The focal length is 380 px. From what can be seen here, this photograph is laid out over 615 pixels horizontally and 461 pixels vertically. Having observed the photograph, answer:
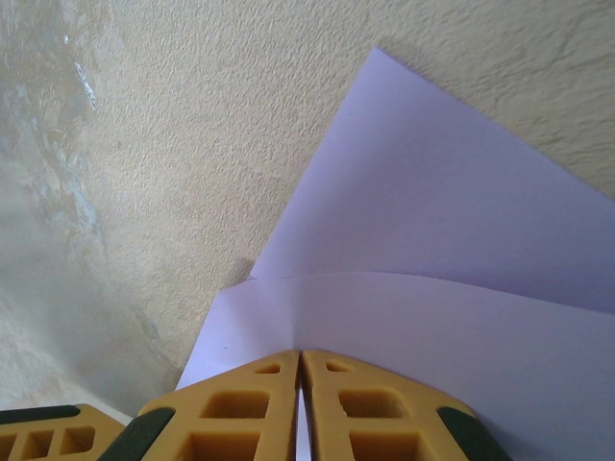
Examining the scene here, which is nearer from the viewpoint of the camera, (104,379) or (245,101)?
(245,101)

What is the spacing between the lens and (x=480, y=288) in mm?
60

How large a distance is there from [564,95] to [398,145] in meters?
0.023

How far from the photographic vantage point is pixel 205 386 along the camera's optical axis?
2.81 inches

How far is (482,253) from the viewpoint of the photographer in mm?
60

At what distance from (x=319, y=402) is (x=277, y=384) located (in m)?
0.010

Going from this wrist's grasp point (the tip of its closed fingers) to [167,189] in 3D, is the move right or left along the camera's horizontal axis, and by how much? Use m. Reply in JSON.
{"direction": "left", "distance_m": 0.036}

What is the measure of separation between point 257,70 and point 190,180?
1.30 inches

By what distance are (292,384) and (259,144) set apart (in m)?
0.047

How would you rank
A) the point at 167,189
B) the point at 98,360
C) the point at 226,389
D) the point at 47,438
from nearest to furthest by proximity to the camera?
the point at 226,389 < the point at 167,189 < the point at 47,438 < the point at 98,360

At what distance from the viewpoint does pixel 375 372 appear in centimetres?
7.7

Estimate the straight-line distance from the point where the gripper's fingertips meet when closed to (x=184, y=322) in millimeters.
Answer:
44

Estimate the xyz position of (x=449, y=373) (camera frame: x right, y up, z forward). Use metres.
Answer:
(0.025, -0.026, 0.066)

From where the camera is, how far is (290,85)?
0.068 meters

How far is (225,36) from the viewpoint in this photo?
0.235 feet

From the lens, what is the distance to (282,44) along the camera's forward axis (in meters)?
0.066

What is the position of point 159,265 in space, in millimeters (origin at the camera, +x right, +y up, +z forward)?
(-43, -11, 112)

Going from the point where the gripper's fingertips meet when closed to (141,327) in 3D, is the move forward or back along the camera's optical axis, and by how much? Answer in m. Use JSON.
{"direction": "forward", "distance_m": 0.039}

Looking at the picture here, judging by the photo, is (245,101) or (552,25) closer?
(552,25)

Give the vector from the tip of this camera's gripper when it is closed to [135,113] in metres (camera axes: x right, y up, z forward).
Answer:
(-0.043, 0.062, 0.000)

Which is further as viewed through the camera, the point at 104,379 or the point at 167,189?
the point at 104,379

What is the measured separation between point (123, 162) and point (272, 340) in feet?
0.207

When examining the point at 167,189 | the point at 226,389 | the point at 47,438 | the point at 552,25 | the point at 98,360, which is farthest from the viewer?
the point at 98,360

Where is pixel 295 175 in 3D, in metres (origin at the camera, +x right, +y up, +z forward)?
(-0.002, 0.010, 0.074)

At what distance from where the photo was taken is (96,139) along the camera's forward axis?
107 millimetres

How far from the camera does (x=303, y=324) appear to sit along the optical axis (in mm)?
84

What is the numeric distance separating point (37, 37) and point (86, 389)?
0.537 feet
